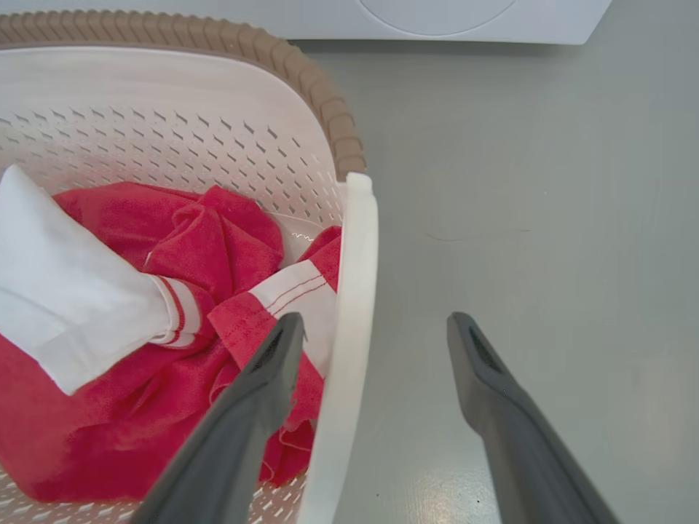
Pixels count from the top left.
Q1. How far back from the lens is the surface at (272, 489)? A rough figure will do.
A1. 187 millimetres.

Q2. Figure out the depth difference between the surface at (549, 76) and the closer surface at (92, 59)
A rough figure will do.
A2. 95 millimetres.

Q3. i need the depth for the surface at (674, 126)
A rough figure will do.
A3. 239 millimetres.

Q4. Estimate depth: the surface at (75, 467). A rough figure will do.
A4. 179 millimetres.

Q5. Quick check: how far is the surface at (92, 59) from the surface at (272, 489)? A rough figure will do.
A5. 220 millimetres.

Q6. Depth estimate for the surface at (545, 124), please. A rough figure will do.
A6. 251 millimetres.

